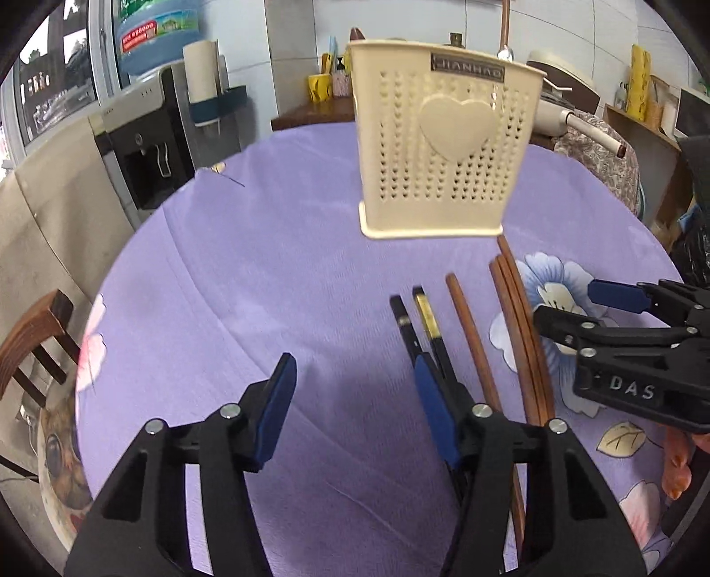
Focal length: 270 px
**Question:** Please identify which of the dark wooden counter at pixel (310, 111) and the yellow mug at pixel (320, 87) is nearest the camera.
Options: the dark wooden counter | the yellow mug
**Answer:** the dark wooden counter

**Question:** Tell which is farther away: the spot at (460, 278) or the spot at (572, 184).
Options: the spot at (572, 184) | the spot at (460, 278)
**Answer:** the spot at (572, 184)

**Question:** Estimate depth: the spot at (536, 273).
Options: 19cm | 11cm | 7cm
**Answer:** 19cm

